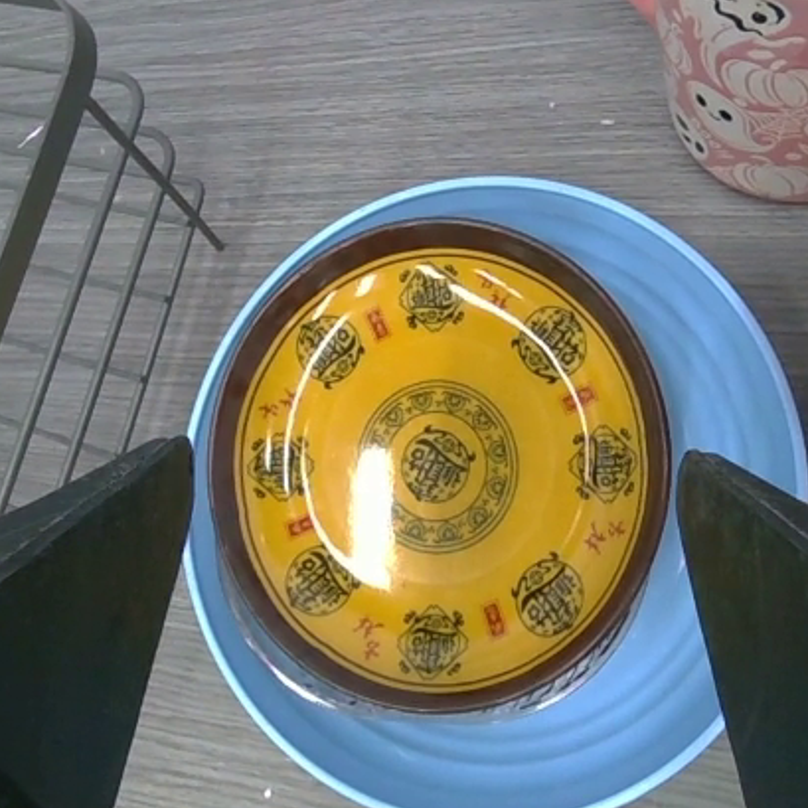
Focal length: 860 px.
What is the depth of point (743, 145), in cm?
24.2
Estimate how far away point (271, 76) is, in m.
0.35
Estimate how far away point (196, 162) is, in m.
0.35
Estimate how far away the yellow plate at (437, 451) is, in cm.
26.3
